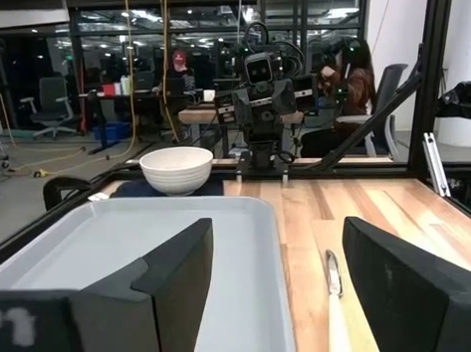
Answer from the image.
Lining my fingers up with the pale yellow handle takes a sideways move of 2.8 inches to the right.
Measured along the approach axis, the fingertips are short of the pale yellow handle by 5.3 inches.
